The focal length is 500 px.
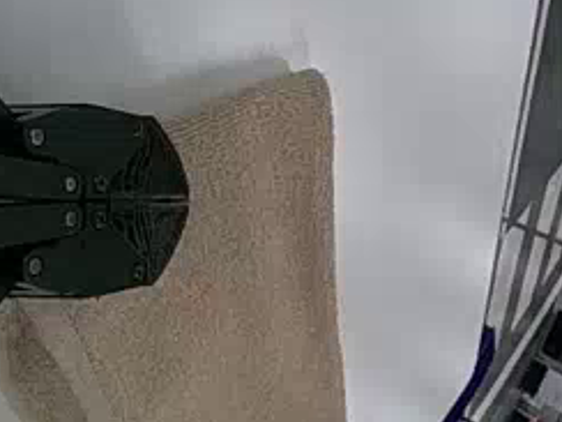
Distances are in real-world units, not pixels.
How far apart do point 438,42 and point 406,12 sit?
55 millimetres

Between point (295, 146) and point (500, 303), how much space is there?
467.0 centimetres

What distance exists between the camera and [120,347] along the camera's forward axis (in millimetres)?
229

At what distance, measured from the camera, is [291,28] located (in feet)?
0.81

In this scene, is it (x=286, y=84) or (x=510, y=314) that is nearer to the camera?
(x=286, y=84)

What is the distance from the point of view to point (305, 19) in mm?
251

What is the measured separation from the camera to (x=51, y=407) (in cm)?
22.1

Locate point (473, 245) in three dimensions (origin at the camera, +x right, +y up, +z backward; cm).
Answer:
(23.8, -4.3, -59.2)

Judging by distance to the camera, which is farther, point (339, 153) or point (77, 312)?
point (339, 153)

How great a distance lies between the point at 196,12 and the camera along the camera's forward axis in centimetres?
20.8

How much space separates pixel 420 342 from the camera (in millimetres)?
578

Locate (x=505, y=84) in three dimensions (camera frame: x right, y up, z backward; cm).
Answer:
(22.7, 12.9, -47.4)

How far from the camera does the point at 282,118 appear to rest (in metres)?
0.24

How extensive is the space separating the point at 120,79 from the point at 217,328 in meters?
0.14

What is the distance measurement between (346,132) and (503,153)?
32.4 centimetres

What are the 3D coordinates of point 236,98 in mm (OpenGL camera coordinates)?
(-19, 51, -228)

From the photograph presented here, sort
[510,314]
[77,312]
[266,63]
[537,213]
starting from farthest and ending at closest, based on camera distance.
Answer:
[510,314] > [537,213] > [266,63] > [77,312]

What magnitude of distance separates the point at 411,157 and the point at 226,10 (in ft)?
0.71

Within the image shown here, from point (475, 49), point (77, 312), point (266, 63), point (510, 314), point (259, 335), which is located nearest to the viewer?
point (77, 312)

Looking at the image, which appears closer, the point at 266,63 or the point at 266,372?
the point at 266,63

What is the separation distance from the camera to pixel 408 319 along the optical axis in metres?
0.52

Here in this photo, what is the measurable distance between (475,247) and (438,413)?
12.87 inches

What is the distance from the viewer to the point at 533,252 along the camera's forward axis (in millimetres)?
4537
